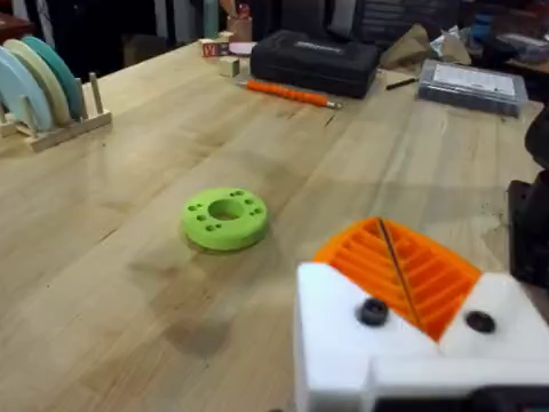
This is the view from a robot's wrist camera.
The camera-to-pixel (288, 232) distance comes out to 45 cm.
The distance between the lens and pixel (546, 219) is 42 cm.
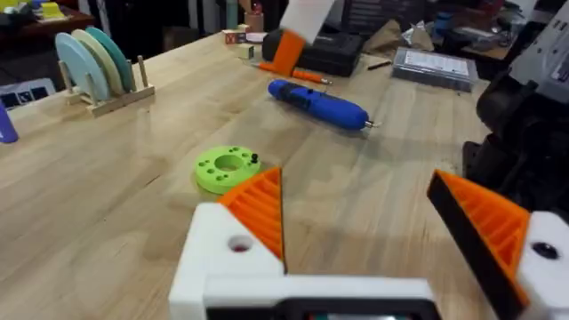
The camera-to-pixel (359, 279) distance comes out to 11 cm.
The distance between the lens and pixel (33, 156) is 45 cm.
